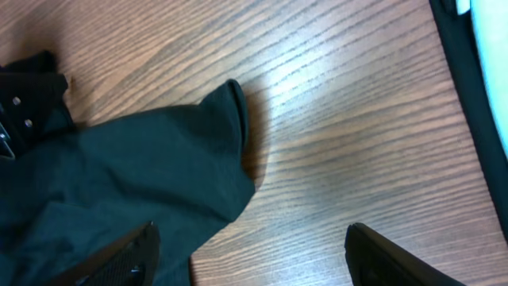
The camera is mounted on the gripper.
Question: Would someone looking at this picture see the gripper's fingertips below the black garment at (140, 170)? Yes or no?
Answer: Yes.

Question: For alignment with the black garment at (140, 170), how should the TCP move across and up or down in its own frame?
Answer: The alignment correction needed for the black garment at (140, 170) in the end effector's frame is 11.5 cm left and 6.5 cm down.

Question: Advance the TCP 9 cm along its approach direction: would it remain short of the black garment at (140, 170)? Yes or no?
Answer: yes

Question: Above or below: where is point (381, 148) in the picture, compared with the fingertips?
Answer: Point (381, 148) appears above the fingertips in the picture.

